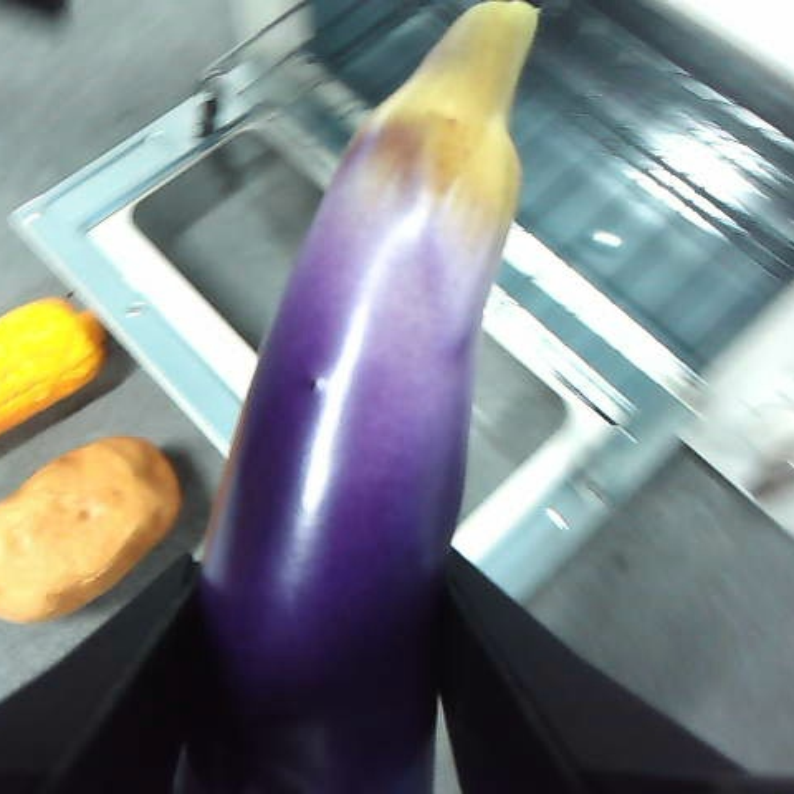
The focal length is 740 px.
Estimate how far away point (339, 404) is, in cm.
8.7
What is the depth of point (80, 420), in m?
0.374
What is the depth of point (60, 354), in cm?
35.7
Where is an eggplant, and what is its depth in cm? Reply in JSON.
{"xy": [348, 497], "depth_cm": 8.6}
